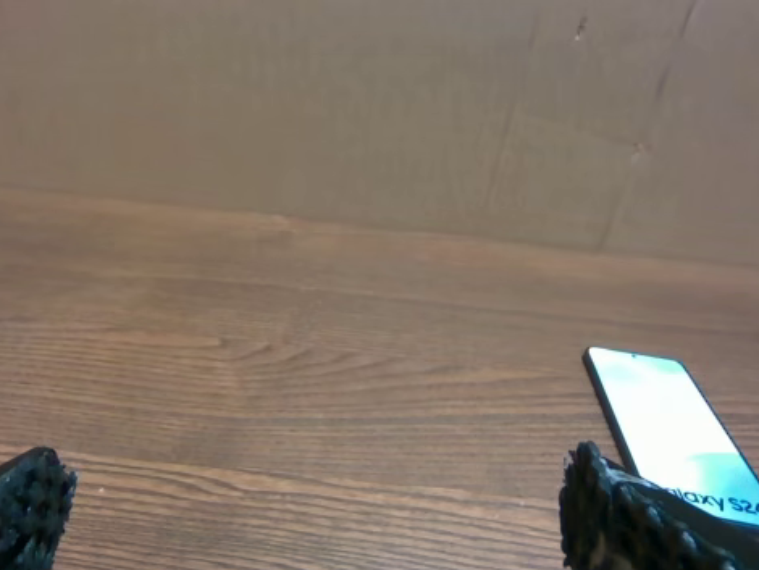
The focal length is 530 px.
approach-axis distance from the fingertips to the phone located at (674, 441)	19.2 cm
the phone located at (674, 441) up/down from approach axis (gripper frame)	16.6 cm down
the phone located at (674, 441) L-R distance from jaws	23.0 cm to the right
